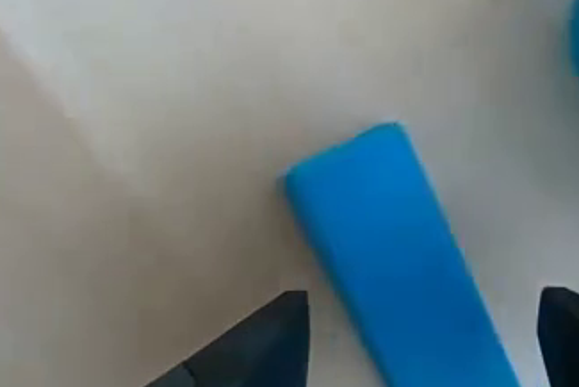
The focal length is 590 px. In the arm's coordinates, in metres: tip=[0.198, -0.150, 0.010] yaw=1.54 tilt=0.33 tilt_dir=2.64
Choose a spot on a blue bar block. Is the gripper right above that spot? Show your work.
Blue bar block: at (410, 334)
Spot straight below the gripper: (405, 313)
Offset right in the image ≈ 0.001 m
Offset up in the image ≈ -0.005 m
Image right, in the arm's axes = (cos(yaw), sin(yaw)) = (cos(1.54), sin(1.54)) = (0.031, 1.000)
Image up, in the arm's axes = (-sin(yaw), cos(yaw)) = (-1.000, 0.031)
Move = offset right · image right + offset up · image up = 0.001 · (0.031, 1.000) + (-0.005) · (-1.000, 0.031) = (0.005, 0.001) m
New position = tip + move = (0.198, -0.150) + (0.005, 0.001) = (0.203, -0.149) m
Distance to move = √(0.005² + 0.001²) = 0.005 m
Lined up (within 0.02 m)? 0.005 < 0.02, so yes
